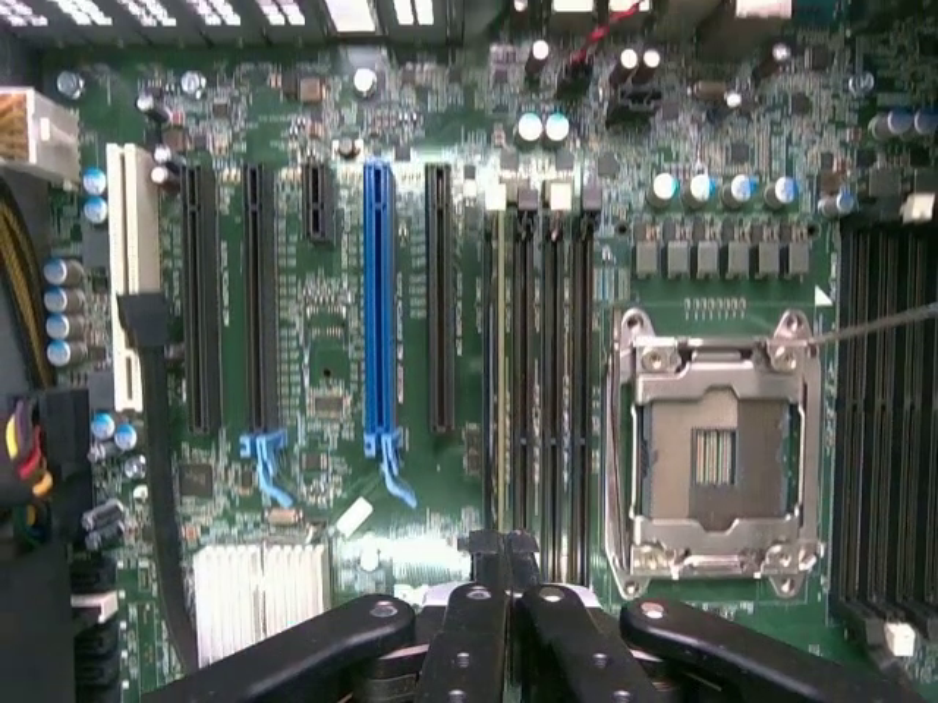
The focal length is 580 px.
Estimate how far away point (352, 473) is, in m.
0.204
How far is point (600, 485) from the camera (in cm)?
20.3
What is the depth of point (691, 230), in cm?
20.0
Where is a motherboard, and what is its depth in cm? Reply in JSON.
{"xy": [503, 284], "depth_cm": 19.9}
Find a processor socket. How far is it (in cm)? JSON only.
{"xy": [711, 479], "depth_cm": 20.2}
